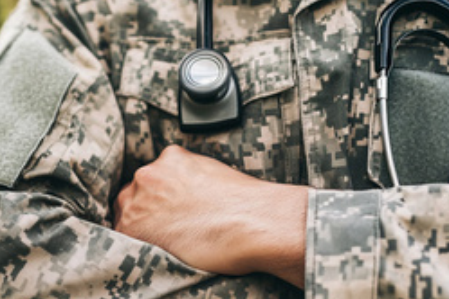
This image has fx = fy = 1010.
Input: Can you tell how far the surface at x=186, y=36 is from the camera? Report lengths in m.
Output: Around 0.784 m.
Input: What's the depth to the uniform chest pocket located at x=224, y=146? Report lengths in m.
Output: Around 0.763 m.
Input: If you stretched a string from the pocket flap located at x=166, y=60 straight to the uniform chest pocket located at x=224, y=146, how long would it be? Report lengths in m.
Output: Around 0.081 m.
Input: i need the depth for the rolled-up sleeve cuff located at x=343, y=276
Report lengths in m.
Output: Around 0.647 m.
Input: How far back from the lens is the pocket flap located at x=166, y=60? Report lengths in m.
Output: Around 0.778 m.
